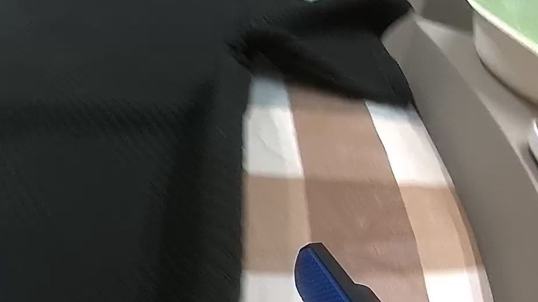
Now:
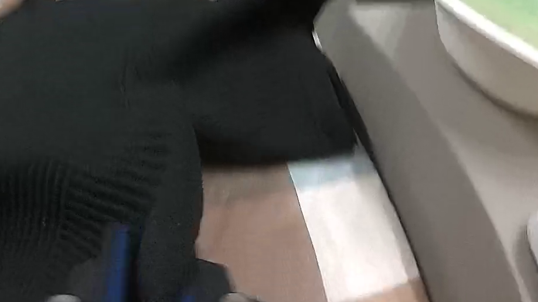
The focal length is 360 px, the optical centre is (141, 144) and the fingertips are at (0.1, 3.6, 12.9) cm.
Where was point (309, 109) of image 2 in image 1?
[381, 75]
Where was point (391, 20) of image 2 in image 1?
[444, 35]
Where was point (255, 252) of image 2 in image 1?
[343, 141]
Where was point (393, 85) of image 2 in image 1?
[441, 68]
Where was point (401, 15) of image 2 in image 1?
[450, 34]
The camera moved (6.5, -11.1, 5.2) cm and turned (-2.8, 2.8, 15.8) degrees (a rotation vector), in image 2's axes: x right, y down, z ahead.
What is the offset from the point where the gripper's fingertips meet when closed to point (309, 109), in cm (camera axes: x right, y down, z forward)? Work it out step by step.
Same point in image 1: (381, 75)
Lens distortion: too large to triangulate
Estimated depth: about 23.2 cm
Right of the camera: about 11.8 cm
Down from the camera: about -2.5 cm
From the fingertips = (right, down, depth) - fingertips = (11.8, -2.5, 23.2) - (0.1, 3.6, 12.9) = (11.7, -6.1, 10.3) cm
Between the fingers? no
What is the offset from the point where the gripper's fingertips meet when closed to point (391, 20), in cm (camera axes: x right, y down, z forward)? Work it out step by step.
Same point in image 1: (444, 35)
Lens distortion: too large to triangulate
Estimated depth: about 21.2 cm
Right of the camera: about 18.9 cm
Down from the camera: about -9.4 cm
From the fingertips = (right, down, depth) - fingertips = (18.9, -9.4, 21.2) - (0.1, 3.6, 12.9) = (18.8, -13.0, 8.3) cm
Between the fingers? no
